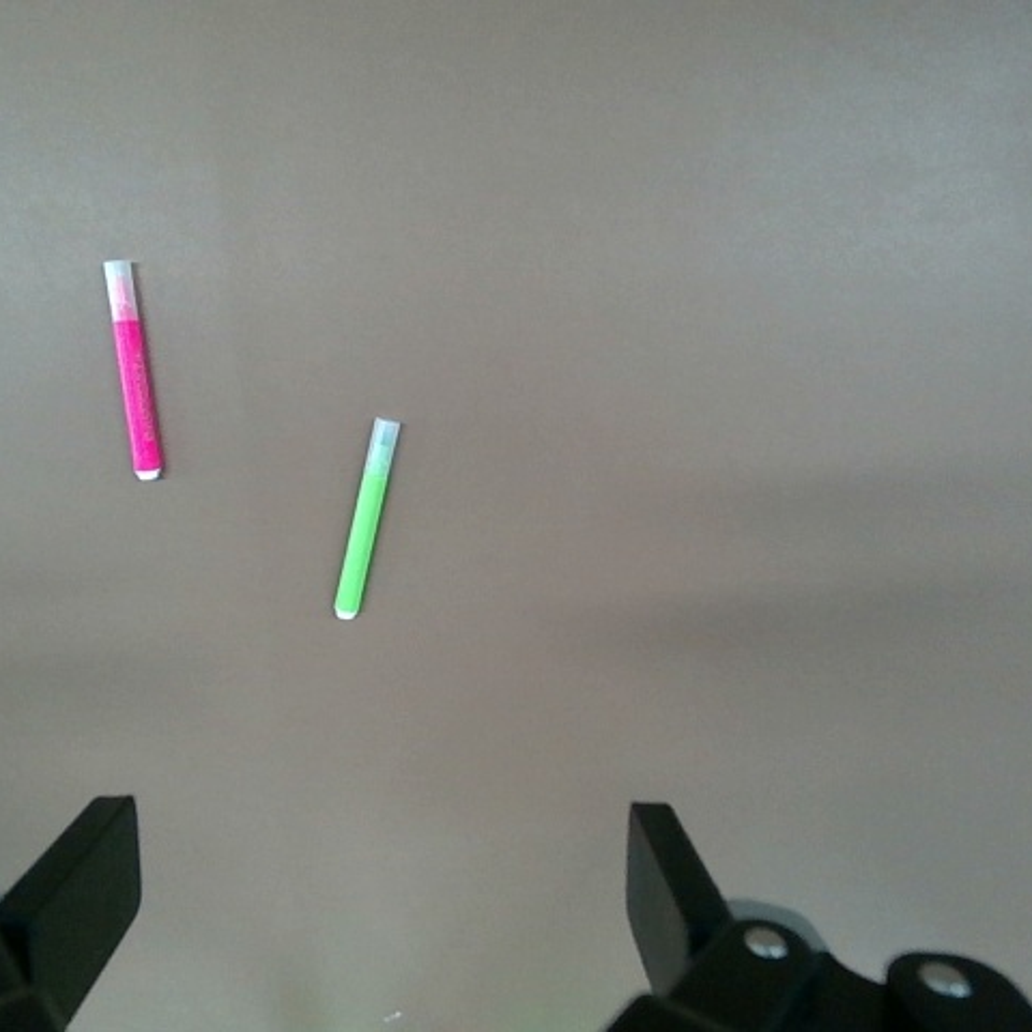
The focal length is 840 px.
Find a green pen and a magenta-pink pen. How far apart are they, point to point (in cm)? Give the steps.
Green pen: at (388, 431), depth ≈ 52.0 cm
Magenta-pink pen: at (145, 439), depth ≈ 51.6 cm
Difference in the image plane ≈ 15.1 cm
Depth difference = 52.0 - 51.6 = 0.4 cm
Straight-line distance = √(difference in the image plane² + depth difference²) = √(15.1² + 0.4²) = 15.1 cm
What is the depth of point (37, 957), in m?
0.115
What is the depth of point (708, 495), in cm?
53.5
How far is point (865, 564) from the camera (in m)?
0.546
